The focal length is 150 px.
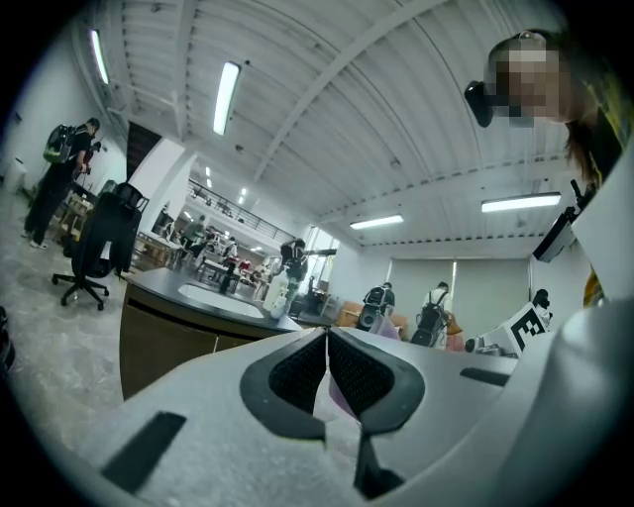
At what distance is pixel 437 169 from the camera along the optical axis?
1610mm

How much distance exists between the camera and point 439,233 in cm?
289.1

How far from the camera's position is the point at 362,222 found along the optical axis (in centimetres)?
300.5

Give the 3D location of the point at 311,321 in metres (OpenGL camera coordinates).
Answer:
(-0.276, -1.644, -3.413)

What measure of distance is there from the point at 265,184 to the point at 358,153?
7.184ft

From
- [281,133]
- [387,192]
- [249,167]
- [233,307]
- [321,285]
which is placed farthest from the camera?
[321,285]

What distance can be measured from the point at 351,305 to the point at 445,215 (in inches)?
132.71

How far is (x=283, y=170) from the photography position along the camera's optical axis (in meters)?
2.700

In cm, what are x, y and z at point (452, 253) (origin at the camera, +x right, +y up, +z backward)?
(303.6, 0.3, -289.0)

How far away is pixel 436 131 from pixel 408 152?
18.02 inches

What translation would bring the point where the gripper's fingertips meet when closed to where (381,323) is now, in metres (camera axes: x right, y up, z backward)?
(0.063, -0.032, -0.056)

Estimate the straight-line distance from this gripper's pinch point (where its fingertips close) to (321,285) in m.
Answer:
4.673

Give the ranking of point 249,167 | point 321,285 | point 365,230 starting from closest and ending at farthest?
point 249,167 → point 365,230 → point 321,285

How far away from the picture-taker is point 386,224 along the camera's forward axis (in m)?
3.369

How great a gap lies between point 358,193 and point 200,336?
9.722 feet

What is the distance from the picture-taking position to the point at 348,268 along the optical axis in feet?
16.648

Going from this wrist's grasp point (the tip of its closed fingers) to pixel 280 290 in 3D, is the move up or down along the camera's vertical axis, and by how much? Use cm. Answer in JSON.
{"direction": "down", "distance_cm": 18.5}

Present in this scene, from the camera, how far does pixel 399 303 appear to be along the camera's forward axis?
3.541 metres

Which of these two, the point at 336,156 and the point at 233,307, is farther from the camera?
the point at 336,156

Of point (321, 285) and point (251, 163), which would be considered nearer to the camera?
point (251, 163)

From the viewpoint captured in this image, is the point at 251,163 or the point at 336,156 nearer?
the point at 336,156

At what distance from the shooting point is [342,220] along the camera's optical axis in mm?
3852

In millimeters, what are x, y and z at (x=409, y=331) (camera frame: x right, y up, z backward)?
(2068, -1873, -3060)

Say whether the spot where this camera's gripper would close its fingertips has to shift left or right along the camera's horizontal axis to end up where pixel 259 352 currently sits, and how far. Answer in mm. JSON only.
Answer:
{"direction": "left", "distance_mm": 44}

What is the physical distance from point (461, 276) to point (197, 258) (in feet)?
21.114

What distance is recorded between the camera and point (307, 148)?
2.048 meters

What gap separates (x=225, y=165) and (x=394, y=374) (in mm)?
3778
